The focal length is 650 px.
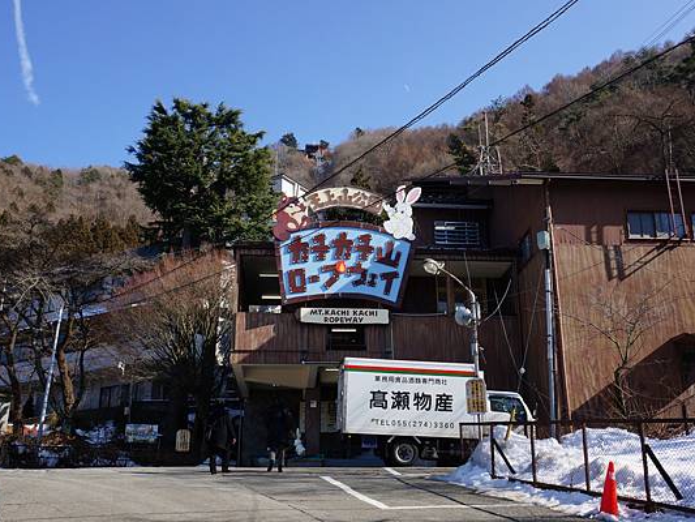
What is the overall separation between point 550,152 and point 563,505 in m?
43.4

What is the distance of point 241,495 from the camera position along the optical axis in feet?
33.8

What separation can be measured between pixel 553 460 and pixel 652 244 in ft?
42.1

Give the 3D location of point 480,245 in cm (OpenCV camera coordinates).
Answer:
(578, -65, 2808)

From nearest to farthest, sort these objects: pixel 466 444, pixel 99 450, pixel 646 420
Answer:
pixel 646 420 → pixel 466 444 → pixel 99 450

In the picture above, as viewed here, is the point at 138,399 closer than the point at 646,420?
No

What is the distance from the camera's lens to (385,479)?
521 inches

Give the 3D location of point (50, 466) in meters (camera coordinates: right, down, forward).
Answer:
(-11.78, 8.14, 25.86)

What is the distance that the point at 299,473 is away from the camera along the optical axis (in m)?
15.4

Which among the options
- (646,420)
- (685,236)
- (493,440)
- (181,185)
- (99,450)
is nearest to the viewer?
(646,420)

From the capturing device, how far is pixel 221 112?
3729 centimetres

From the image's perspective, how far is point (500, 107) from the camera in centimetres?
6412

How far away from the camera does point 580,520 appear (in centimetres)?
811

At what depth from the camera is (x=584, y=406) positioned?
65.1 feet

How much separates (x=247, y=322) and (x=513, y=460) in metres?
12.2

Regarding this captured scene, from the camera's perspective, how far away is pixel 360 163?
64926 millimetres

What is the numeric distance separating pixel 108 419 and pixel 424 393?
24073mm

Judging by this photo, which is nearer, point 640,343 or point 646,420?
point 646,420

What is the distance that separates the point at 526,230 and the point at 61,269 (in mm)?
20433

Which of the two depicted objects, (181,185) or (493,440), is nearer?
(493,440)

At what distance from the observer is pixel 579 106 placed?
2171 inches

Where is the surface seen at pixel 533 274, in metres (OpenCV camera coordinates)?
(6.41, 0.47, 22.20)

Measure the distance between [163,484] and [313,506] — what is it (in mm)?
3777
